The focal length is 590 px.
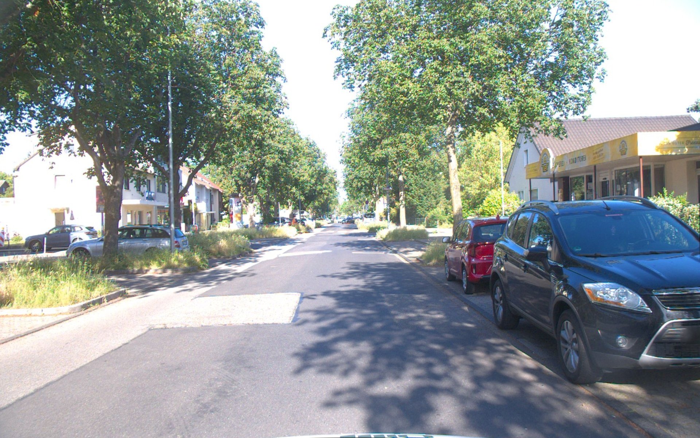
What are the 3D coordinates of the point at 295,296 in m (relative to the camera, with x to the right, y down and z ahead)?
(-1.17, 1.50, 11.51)

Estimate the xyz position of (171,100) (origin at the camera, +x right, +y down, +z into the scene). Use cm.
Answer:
(-625, -373, 1997)

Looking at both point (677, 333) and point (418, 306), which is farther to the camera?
point (418, 306)

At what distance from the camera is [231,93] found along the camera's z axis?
85.2ft

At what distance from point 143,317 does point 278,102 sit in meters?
17.1

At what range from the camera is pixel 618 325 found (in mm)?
4959

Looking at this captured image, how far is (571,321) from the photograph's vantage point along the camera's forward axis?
5622 millimetres

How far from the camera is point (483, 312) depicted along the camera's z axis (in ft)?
31.6

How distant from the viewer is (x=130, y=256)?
19.6m

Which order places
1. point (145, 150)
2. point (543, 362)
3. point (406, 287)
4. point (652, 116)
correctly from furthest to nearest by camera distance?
point (652, 116) > point (145, 150) > point (406, 287) > point (543, 362)

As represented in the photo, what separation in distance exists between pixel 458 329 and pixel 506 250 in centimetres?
124

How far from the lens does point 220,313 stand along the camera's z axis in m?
9.72

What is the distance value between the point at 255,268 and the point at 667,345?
1512 centimetres

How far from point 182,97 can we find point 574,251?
67.5 ft

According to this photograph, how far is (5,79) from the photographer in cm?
1246

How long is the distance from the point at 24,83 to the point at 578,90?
52.9ft

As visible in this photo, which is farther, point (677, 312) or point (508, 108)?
point (508, 108)

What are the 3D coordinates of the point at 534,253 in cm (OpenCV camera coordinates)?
(191, 39, 627)

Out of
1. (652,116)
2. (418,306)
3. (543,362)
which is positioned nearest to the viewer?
(543,362)

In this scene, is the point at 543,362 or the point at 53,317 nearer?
the point at 543,362

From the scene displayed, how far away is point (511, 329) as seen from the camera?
8.14m

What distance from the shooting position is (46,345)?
777 centimetres

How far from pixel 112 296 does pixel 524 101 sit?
14.6 metres
